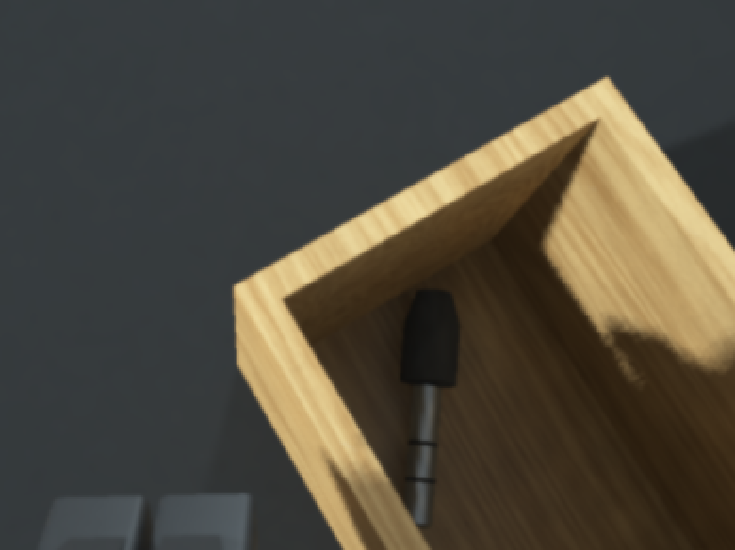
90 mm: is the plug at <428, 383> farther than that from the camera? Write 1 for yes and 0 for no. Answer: 1
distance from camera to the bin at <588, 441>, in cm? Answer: 22.0 cm
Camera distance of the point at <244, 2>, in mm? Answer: 239 mm
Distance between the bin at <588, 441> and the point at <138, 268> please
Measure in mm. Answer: 109 mm
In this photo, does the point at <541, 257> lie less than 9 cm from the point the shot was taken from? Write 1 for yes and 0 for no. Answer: 0
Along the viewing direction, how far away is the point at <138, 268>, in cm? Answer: 22.0 cm
